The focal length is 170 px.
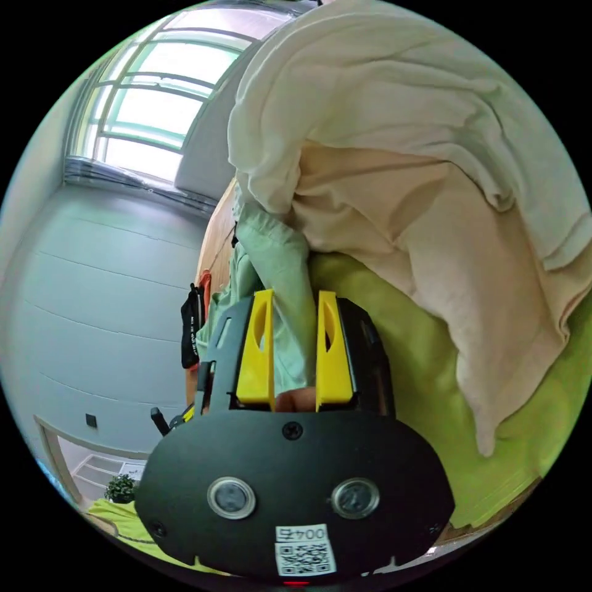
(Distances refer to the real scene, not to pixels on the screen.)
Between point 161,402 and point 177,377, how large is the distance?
0.278m

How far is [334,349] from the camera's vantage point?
77mm

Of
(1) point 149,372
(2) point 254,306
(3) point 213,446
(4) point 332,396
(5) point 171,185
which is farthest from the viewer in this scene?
(5) point 171,185

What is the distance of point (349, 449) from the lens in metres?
0.039

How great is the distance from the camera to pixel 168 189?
1.482m

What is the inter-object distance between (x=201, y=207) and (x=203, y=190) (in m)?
0.215

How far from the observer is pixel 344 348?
7.8 cm

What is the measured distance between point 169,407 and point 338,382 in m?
1.692

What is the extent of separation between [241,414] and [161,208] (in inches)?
104.58

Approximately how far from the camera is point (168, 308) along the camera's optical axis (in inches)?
53.87

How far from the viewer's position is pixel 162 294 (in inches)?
54.15

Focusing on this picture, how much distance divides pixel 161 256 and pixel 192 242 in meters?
0.439

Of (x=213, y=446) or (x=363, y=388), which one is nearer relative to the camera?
(x=213, y=446)

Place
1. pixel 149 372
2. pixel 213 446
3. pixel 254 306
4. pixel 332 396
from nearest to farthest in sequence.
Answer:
pixel 213 446 < pixel 332 396 < pixel 254 306 < pixel 149 372

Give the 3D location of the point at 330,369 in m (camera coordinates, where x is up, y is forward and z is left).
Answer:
(-0.029, 0.070, -0.014)

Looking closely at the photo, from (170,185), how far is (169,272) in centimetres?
118.1

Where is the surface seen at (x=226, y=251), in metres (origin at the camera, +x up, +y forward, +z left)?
(0.196, 0.622, 0.277)

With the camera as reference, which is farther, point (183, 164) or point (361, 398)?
point (183, 164)

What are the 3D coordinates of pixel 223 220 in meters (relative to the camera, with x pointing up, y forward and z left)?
(0.458, 0.852, 0.416)

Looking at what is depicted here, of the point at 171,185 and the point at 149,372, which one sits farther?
the point at 171,185

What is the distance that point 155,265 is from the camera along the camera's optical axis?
1.408 m

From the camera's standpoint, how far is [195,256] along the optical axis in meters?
1.772

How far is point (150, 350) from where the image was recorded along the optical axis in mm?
1125
